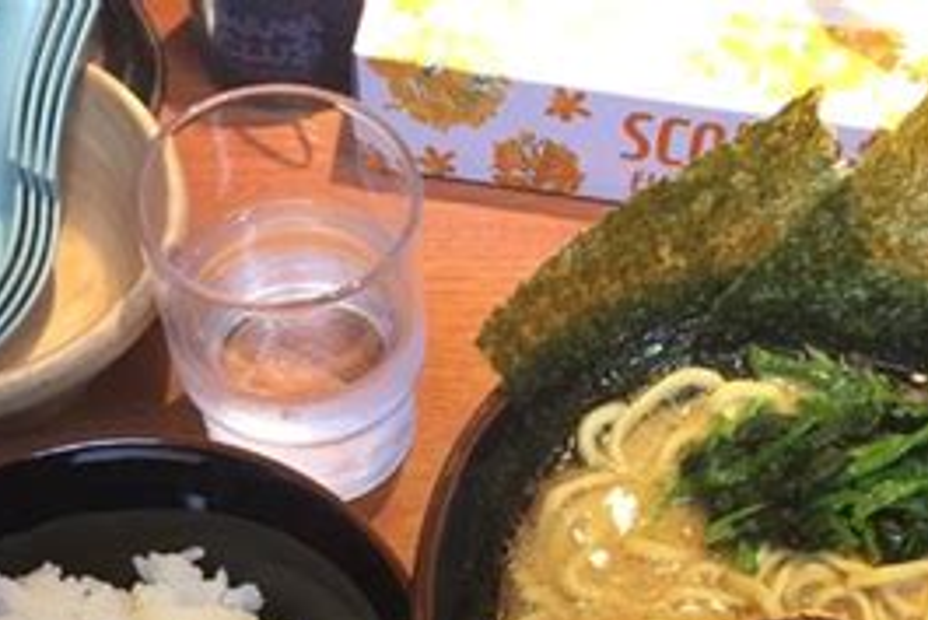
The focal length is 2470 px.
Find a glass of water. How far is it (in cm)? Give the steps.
Location: (292, 278)
Opposite edges: (243, 89), (344, 495)
Apparent size = sqrt((344 - 243)^2 + (495 - 89)^2) = 418 px
Physical size: about 10.7 cm
Distance from the camera = focal length * physical size / apparent size = 2470 * 10.7 / 418 = 63.2 cm
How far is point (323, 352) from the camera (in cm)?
63.4
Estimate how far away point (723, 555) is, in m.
0.610
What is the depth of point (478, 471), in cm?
58.6
